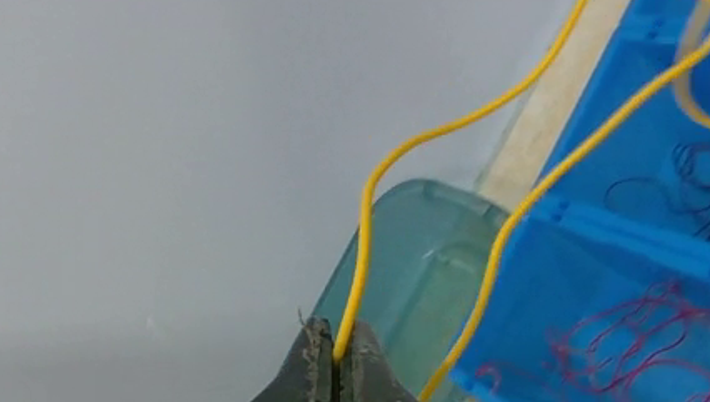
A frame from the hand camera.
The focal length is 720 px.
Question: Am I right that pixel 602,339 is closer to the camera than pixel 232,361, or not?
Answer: yes

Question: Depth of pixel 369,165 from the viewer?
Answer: about 30.2 inches

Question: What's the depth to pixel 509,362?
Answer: about 22.7 inches

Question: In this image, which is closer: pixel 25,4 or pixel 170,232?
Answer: pixel 25,4

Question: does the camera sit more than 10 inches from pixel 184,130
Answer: yes

